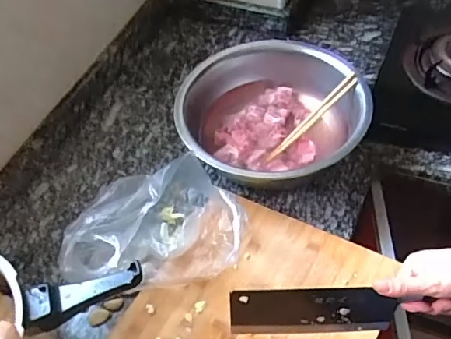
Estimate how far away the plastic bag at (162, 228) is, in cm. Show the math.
Endpoints: (58, 272), (239, 205)
Physical span ≈ 27.6 cm
Span in the image = √((239 - 58)² + (272 - 205)²) = 193 px
Focal length ≈ 490 px
Distance = focal length × physical span / span in the image = 490 × 27.6 / 193 = 70.1 cm
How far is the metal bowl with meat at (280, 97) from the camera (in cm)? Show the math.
Endpoints: (173, 112), (372, 112)
Physical span ≈ 33.6 cm
Span in the image = 372 - 173 = 199 px
Distance = focal length × physical span / span in the image = 490 × 33.6 / 199 = 82.7 cm
